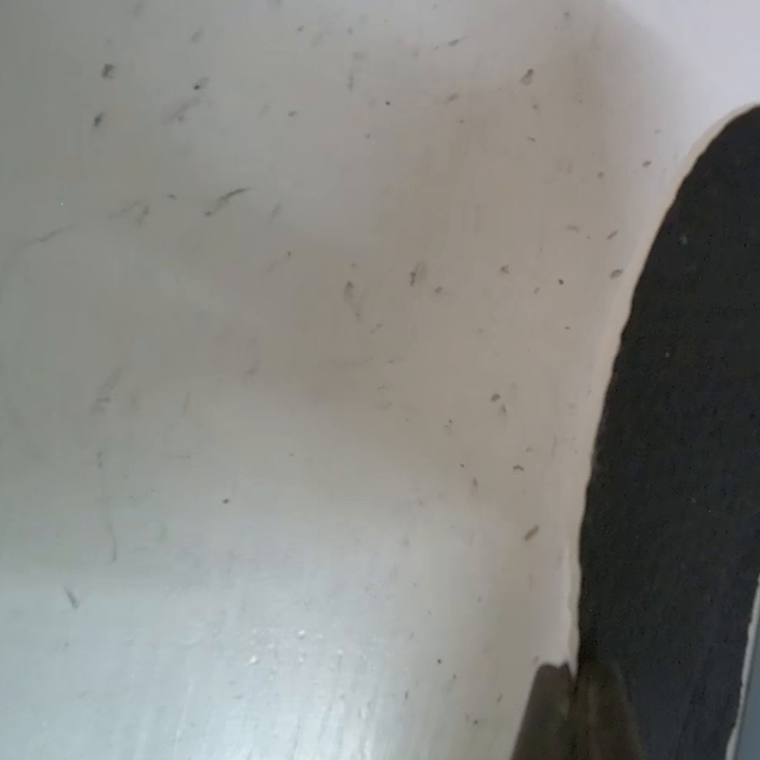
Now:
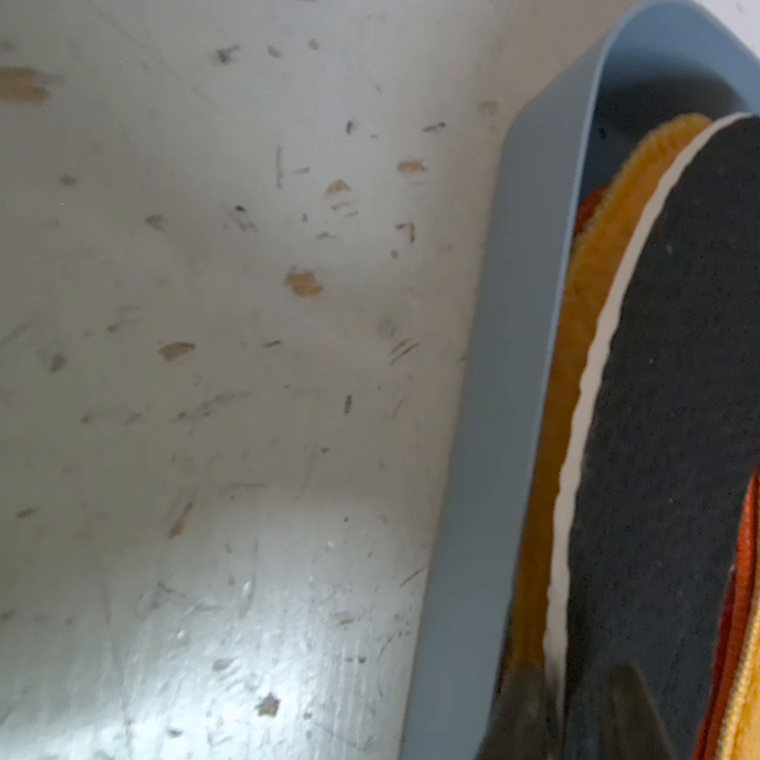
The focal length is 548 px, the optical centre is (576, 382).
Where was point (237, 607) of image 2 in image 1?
hidden
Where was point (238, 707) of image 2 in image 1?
hidden
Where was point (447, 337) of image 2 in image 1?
out of view
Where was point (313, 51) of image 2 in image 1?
hidden
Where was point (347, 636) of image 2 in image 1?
hidden
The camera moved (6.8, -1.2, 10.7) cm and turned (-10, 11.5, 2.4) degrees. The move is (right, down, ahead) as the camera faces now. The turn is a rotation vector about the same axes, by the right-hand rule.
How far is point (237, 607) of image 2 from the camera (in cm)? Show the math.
Match in image 1: hidden, so can't triangulate
Depth ≈ 10.6 cm
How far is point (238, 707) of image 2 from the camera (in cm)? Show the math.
Match in image 1: hidden, so can't triangulate
Depth ≈ 10.9 cm
